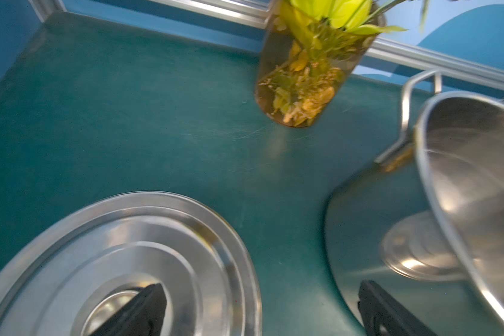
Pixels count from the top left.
how far r the fingers from the flat round steel lid @ (71, 257)
[cm] Use a full sentence.
Answer:
The flat round steel lid @ (71, 257) lies roughly 21.9cm from the fingertips.
